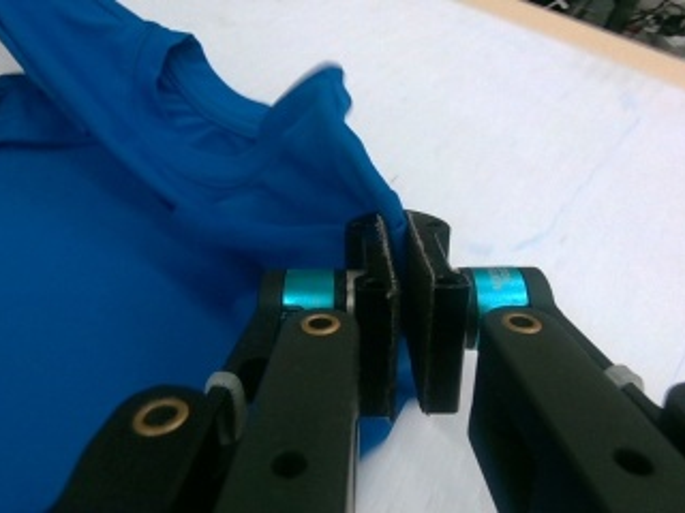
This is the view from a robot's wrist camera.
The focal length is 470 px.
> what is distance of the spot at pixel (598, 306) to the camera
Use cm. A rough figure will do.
Estimated at 20 cm.
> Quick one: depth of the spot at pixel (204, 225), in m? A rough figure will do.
It's 0.20 m away.
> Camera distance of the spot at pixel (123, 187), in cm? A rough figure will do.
Its depth is about 23 cm.
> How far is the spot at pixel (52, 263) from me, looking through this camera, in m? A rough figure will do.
Roughly 0.20 m.
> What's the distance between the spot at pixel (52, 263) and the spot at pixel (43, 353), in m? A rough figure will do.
That's roughly 0.04 m.
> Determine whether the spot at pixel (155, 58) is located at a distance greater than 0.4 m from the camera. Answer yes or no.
No
